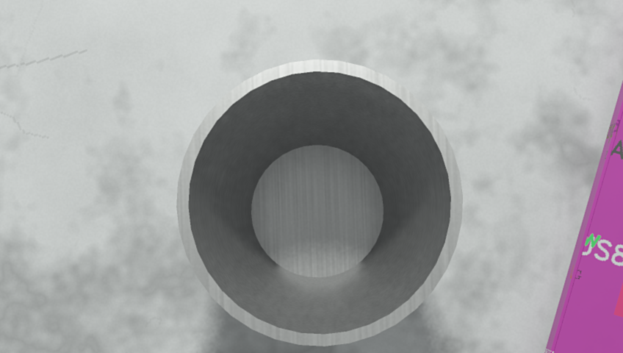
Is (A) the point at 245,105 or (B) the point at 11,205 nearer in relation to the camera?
(A) the point at 245,105

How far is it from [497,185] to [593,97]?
45 mm

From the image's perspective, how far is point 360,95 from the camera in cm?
31.9

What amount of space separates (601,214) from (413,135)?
0.103 meters

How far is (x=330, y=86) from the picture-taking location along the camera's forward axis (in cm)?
31.6

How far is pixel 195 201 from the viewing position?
12.09 inches

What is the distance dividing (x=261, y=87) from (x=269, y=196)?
102 mm

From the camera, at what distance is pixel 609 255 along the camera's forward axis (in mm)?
391

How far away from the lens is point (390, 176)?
1.226ft

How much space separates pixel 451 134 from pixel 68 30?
13.6 cm

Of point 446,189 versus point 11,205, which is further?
point 11,205

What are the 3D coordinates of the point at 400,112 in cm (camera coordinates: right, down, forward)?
(2.3, -1.7, 31.1)

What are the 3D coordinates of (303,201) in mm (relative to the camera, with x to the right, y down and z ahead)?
(-3, 8, 400)

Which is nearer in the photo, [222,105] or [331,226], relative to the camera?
[222,105]

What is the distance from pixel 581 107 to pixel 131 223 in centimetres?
15.9

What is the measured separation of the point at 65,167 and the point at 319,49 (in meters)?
0.096

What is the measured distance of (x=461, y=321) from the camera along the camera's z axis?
40.2cm

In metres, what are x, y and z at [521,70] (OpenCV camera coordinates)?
(0.072, -0.036, 0.406)

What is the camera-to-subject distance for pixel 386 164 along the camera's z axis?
37.1 cm

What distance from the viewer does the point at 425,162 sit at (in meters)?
0.321

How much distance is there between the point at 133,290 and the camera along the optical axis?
40.2 cm
